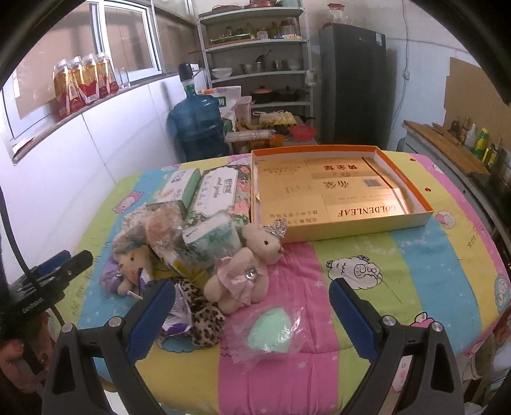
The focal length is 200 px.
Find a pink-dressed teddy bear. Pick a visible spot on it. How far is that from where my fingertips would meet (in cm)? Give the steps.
Where the fingertips would meet: at (254, 277), depth ≈ 12.9 cm
Pink-dressed teddy bear: at (238, 282), depth ≈ 18.9 cm
Forward = object depth − fingertip depth = 18.9 − 12.9 = 6.0 cm
Right of the fingertips ≈ -1.6 cm
Down from the fingertips ≈ 2.3 cm
Distance = √(forward² + right² + down²) = √(6.0² + (-1.6)² + 2.3²) = 6.6 cm
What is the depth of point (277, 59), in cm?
156.5
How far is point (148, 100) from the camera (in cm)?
66.1
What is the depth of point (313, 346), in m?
0.168
